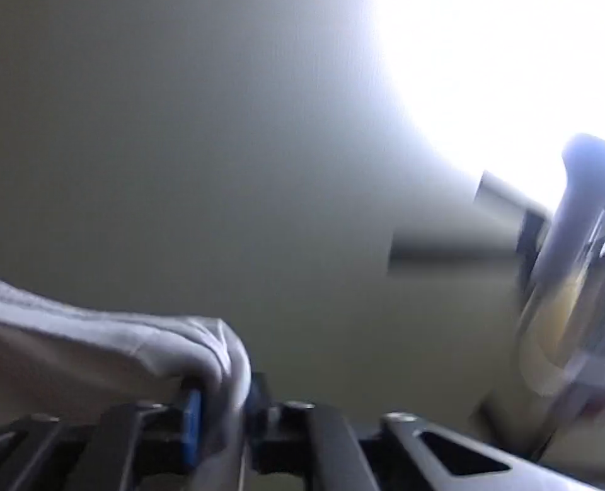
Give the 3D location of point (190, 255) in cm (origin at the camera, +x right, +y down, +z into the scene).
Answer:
(-11.2, 0.9, 46.0)

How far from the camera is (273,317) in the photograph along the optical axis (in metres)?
0.46

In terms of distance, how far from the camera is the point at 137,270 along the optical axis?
466mm

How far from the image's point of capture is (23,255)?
1.592 feet

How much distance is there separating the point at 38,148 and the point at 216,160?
23.0cm

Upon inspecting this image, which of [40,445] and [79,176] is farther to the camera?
[79,176]

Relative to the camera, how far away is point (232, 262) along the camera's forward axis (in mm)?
459

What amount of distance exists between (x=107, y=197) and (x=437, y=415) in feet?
1.39

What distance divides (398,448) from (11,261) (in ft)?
1.79

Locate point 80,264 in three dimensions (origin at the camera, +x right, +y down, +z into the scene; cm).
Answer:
(-24.1, 1.8, 47.5)

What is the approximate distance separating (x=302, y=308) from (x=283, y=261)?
5.0cm

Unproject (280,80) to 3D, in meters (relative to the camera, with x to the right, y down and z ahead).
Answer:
(-0.018, -0.168, 0.456)

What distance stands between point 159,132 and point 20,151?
194 mm

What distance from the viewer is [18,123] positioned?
49.3 centimetres

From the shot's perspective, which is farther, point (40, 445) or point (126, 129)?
point (126, 129)

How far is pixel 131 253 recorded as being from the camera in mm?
466

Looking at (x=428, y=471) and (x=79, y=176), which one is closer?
(x=428, y=471)

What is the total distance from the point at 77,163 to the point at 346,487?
505 millimetres

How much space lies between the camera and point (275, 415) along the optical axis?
0.338ft

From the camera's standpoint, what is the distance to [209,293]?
461mm

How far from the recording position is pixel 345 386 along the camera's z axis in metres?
0.47
